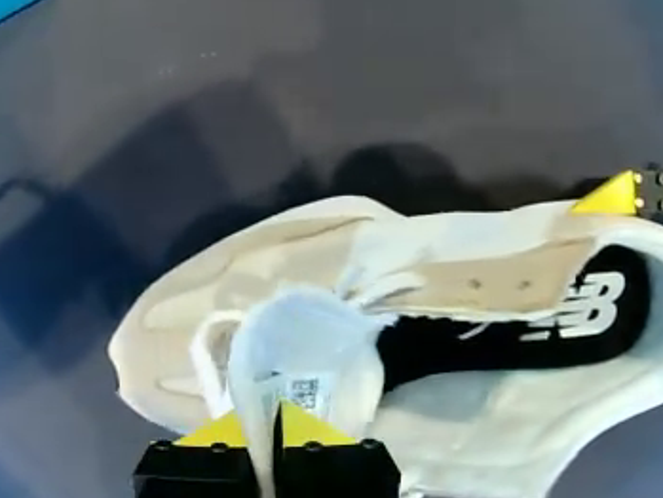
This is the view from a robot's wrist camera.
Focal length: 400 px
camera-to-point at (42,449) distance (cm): 22.8
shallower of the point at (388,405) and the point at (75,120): point at (388,405)
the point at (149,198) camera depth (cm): 20.8
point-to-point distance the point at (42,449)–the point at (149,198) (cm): 22.7
